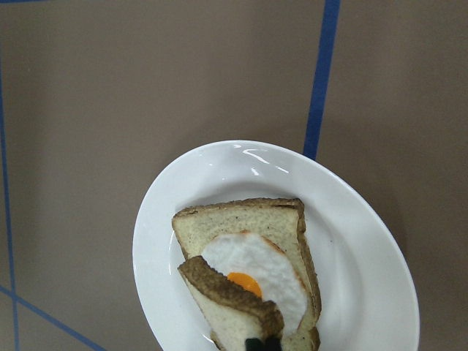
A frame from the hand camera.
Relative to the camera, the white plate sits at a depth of 0.22 m.
